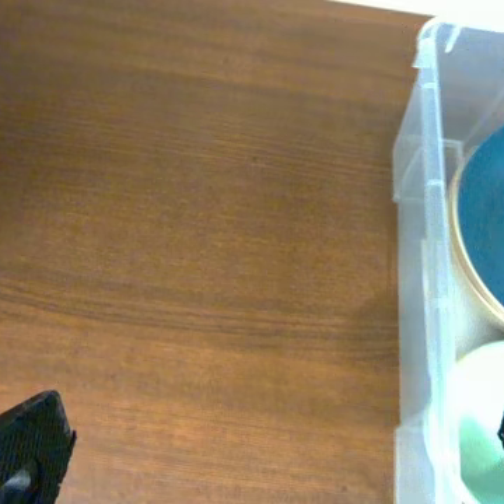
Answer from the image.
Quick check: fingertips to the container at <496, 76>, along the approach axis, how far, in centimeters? The container at <496, 76>: 34.1 centimeters.
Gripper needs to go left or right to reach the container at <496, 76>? The answer is right.
